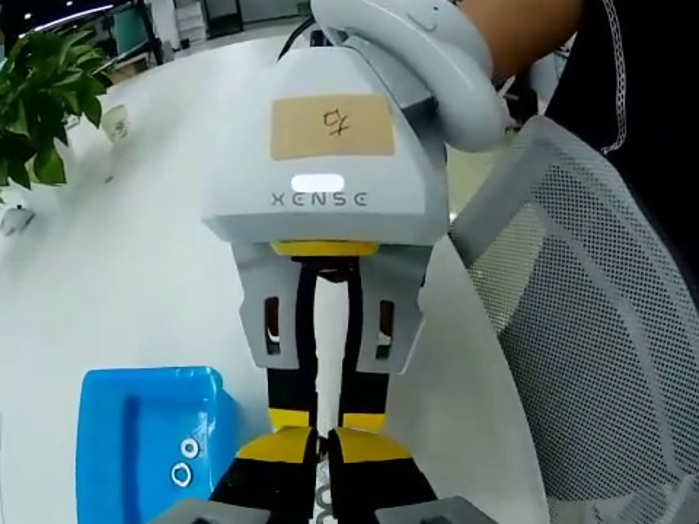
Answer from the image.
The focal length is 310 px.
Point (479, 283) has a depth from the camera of 0.326 metres.
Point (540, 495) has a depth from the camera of 0.155 metres.
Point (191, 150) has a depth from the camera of 0.442 metres.
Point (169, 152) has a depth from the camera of 0.447 metres.
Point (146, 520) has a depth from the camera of 0.130 metres.
